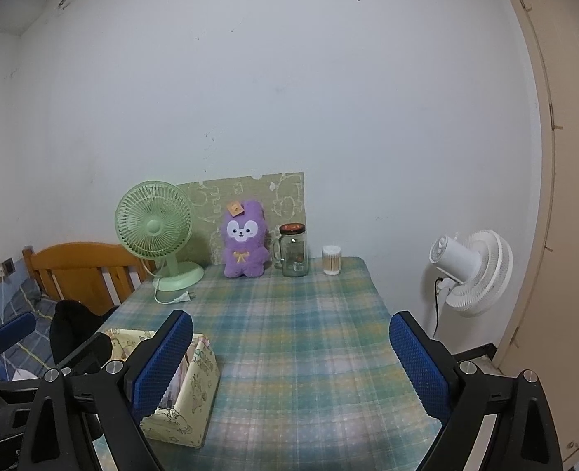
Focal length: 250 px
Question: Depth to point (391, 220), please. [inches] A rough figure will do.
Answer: 31 inches.

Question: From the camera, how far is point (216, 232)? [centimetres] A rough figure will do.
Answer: 81 centimetres.

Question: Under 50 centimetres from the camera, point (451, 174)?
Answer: No.

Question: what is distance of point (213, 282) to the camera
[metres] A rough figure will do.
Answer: 0.72 metres.

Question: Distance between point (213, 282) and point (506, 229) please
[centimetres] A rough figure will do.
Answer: 116 centimetres.

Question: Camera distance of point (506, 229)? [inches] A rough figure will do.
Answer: 31 inches.

